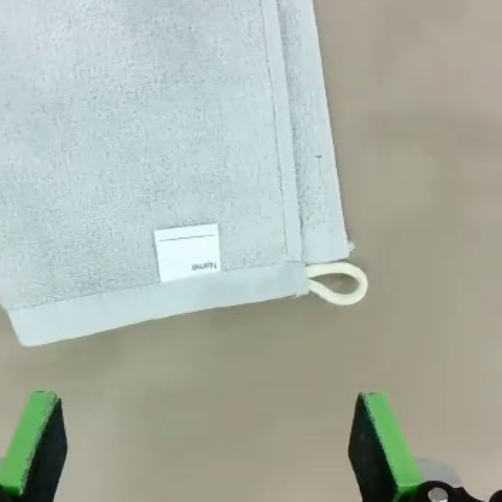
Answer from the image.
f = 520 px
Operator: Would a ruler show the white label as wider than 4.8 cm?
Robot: no
